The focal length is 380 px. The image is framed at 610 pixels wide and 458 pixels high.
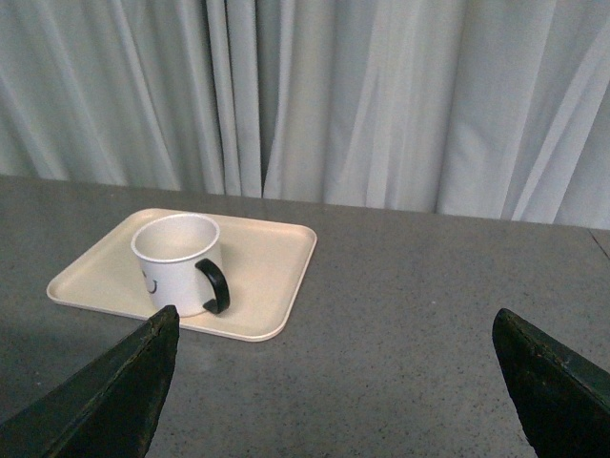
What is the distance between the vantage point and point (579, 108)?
47.6cm

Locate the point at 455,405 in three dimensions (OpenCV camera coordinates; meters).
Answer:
(0.135, 0.154, 0.339)

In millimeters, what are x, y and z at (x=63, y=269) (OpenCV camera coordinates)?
(-335, 50, 521)

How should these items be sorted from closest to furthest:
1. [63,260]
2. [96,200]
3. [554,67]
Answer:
1. [554,67]
2. [63,260]
3. [96,200]

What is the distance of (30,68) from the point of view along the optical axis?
2.182 feet

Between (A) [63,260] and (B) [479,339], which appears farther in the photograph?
(A) [63,260]

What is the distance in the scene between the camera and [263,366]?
377 millimetres

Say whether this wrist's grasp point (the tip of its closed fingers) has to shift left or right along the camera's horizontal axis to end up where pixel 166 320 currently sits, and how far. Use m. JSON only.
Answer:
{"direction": "left", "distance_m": 0.041}

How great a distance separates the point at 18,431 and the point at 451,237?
0.583m

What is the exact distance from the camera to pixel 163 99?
63.6cm

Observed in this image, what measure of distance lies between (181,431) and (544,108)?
0.561 m

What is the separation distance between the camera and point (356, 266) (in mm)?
517

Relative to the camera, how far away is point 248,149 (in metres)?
0.627

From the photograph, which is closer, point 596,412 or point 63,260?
point 596,412

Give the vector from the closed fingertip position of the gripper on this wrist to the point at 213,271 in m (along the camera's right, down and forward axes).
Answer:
(-0.104, 0.017, 0.296)

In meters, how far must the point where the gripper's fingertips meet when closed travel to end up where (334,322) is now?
0.336

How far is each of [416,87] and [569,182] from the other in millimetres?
266

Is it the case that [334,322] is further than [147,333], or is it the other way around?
[334,322]

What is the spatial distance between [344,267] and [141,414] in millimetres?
443

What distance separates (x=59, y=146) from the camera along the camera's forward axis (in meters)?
0.746

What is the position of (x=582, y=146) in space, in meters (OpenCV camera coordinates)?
(0.373, -0.117, 0.505)

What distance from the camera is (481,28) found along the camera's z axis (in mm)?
467

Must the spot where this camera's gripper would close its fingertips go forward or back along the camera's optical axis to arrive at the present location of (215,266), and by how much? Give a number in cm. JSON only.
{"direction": "forward", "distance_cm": 30.3}

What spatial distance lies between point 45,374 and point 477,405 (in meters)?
0.416

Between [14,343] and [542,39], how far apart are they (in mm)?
687

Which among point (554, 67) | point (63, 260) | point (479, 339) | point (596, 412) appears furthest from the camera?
point (63, 260)

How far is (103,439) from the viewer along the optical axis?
6.8cm
